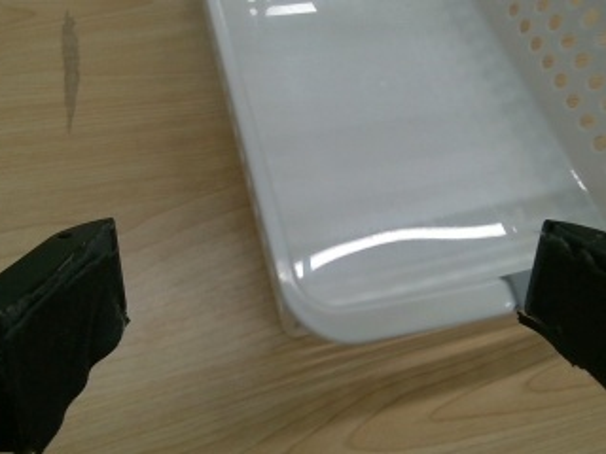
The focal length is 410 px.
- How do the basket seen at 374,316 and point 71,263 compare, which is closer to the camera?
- Point 71,263
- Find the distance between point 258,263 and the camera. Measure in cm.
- 20.0 cm
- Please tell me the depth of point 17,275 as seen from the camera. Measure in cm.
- 6.3 cm
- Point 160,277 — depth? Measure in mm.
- 191 mm
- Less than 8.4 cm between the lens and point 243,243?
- Nope
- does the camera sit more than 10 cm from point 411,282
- Yep
